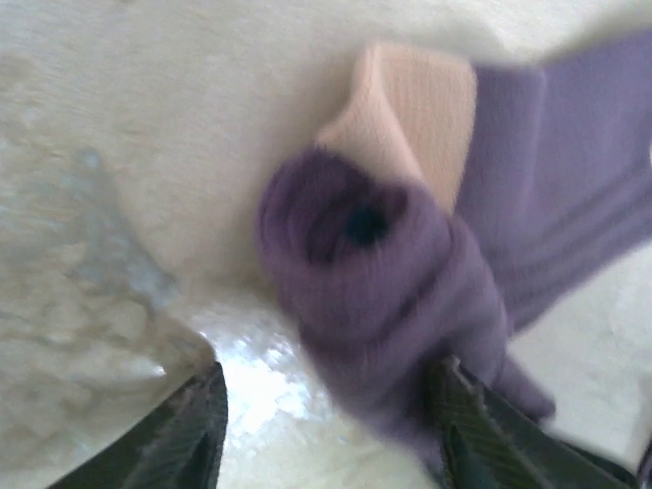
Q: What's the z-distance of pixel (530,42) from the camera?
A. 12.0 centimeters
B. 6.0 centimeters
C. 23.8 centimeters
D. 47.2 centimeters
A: A.
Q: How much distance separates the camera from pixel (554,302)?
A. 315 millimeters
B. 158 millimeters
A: B.
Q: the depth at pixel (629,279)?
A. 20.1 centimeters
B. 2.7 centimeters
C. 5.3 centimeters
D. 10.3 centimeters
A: A.
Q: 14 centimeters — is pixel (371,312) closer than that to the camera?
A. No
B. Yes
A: B.
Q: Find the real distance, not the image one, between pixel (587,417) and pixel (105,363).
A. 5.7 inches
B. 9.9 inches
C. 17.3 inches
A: B.
